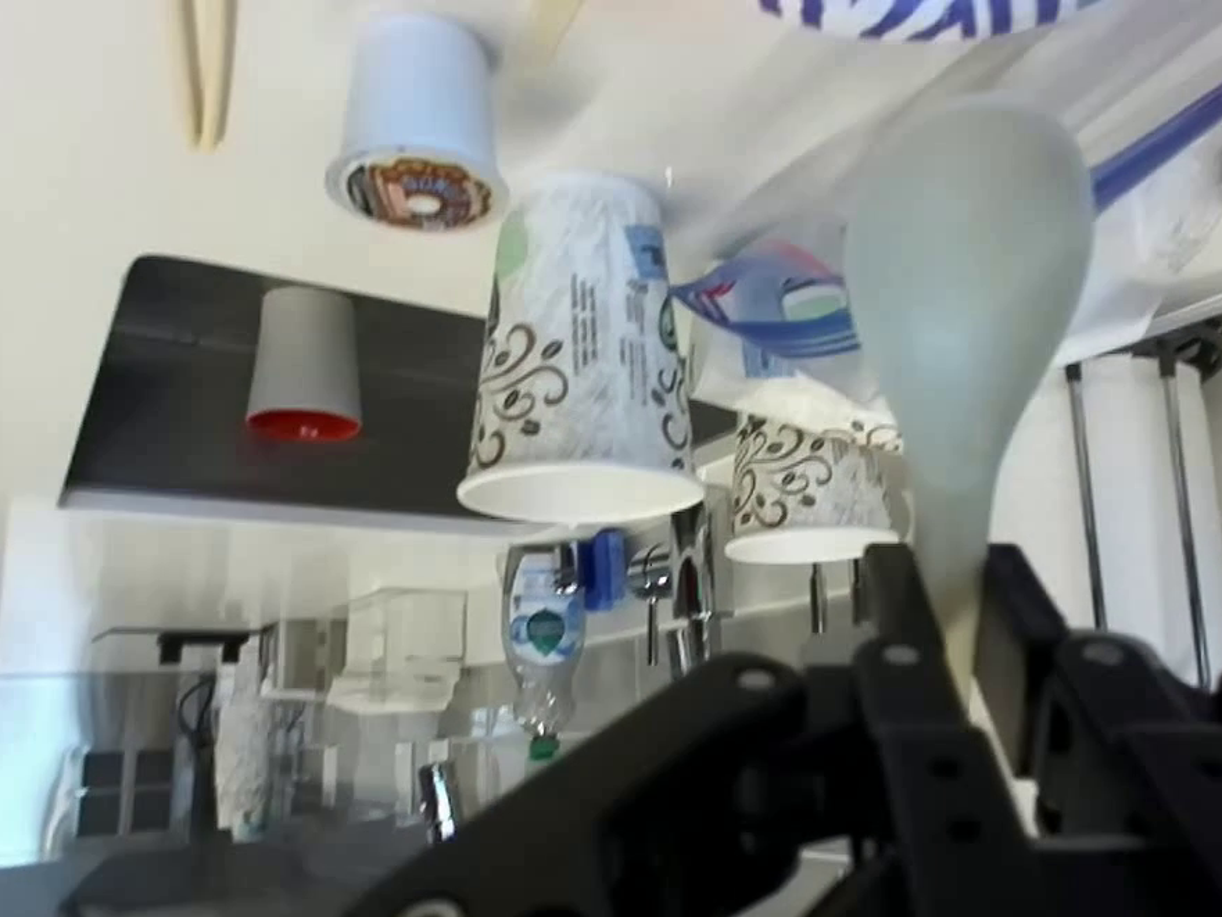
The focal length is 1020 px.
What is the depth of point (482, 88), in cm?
29.3
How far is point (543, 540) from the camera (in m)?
1.12
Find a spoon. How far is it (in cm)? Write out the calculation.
Position in the image: (967, 264)
Endpoints: (915, 516), (996, 101)
Apparent size = √((996 − 915)² + (516 − 101)²) = 423 px
Real size ≈ 6.1 cm
Distance from the camera = focal length × real size ÷ apparent size = 1020 × 6.1 ÷ 423 = 14.7 cm
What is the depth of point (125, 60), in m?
0.30
